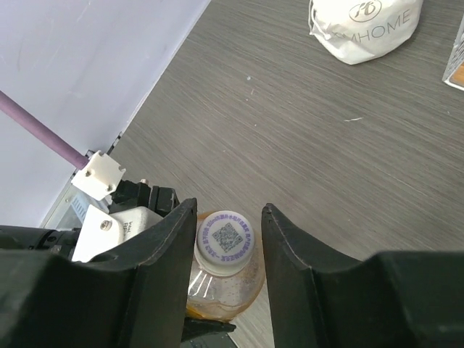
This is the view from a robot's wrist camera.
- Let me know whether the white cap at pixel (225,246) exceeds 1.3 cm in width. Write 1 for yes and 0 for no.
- 1
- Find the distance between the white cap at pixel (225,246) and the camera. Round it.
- 5 in.
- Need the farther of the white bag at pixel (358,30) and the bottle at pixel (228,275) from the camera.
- The white bag.
